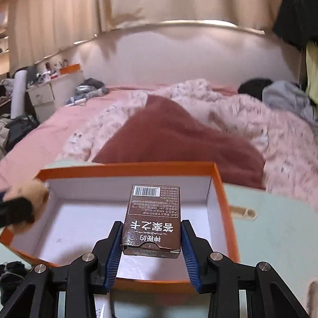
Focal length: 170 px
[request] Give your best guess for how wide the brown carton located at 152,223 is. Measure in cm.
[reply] 3.9 cm
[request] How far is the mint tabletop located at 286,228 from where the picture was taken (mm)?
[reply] 169 mm
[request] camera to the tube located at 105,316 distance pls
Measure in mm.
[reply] 118 mm
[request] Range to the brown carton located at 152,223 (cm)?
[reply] 11.2 cm
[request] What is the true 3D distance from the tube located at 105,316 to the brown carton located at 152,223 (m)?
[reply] 0.113 m
